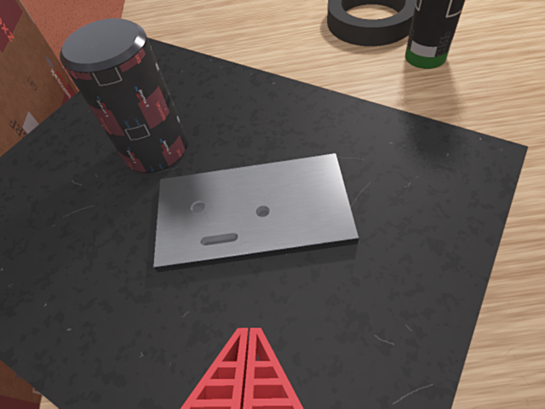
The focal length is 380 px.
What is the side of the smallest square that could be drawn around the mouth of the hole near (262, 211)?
0.5 inches
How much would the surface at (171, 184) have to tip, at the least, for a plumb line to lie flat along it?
90 deg
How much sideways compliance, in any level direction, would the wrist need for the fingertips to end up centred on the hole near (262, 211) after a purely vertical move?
5.1 inches
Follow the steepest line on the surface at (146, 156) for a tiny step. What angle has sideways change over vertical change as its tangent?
0 deg
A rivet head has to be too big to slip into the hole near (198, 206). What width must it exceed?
0.5 inches
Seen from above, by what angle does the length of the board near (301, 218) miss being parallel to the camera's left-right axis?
6 deg
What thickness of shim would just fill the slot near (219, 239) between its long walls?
0.3 inches
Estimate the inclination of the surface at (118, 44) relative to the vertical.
90 deg
